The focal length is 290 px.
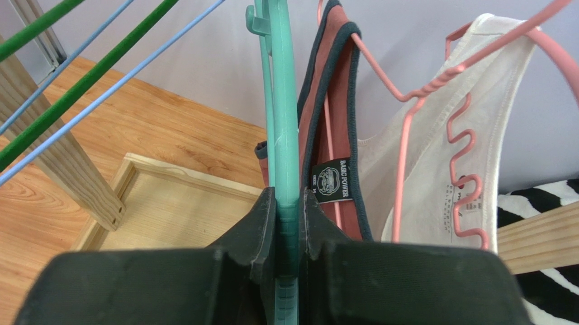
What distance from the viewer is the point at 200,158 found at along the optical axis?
0.643 metres

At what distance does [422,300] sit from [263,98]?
2.052 feet

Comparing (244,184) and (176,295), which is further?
(244,184)

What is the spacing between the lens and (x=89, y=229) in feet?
1.572

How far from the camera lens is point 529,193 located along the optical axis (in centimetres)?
55.0

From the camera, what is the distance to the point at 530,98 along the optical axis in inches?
17.71

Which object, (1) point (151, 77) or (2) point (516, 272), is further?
(1) point (151, 77)

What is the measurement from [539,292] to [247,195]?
503 millimetres

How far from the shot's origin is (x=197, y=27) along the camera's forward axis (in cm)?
53.3

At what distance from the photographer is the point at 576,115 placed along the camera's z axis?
449 mm

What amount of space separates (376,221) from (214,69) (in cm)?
44.0

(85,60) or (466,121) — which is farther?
(85,60)

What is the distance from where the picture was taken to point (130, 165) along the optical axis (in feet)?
1.830

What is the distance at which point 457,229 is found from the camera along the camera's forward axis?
24.2cm

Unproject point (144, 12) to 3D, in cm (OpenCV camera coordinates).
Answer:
(-26.4, -27.8, 54.0)

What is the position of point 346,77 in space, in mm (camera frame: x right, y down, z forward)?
(56, -77, 266)

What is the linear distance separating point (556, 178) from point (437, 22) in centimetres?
40.9

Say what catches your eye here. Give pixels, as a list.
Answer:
- teal hanger (284, 101)
- pink hanger (479, 186)
